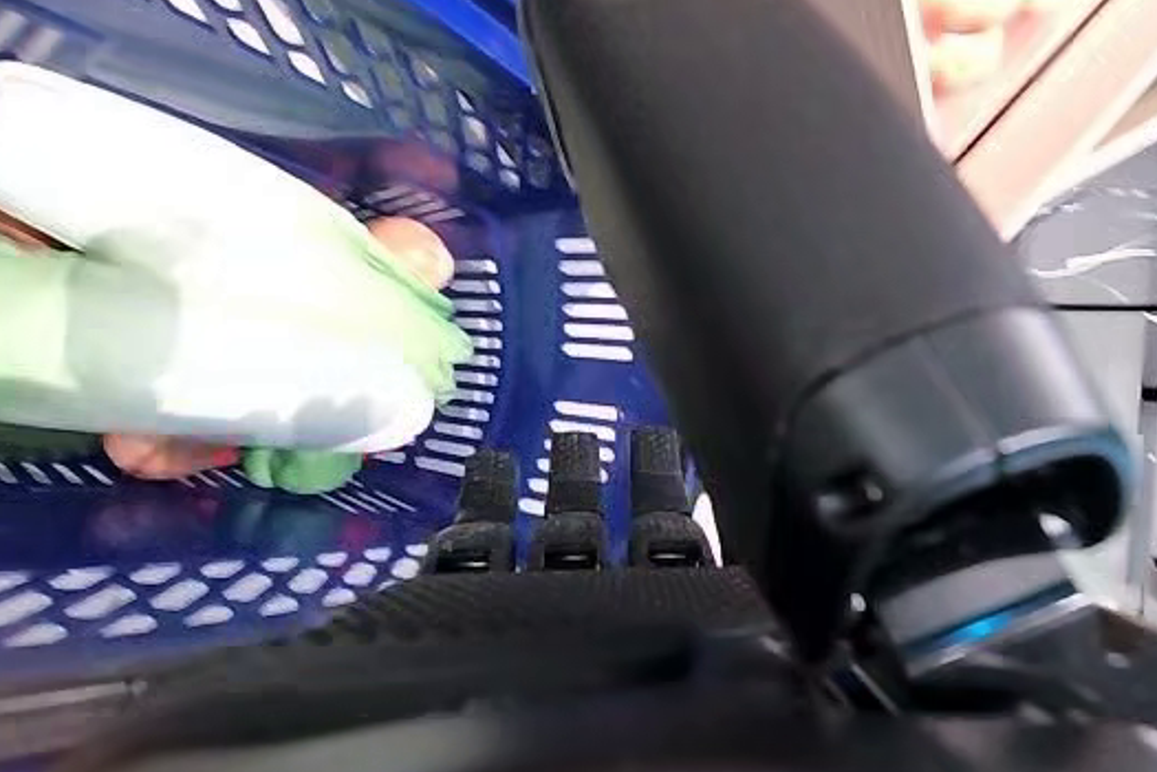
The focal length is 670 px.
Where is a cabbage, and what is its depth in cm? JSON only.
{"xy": [190, 301], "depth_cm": 35.8}
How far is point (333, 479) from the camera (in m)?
0.431
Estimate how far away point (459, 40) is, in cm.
30.0
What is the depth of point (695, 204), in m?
0.060
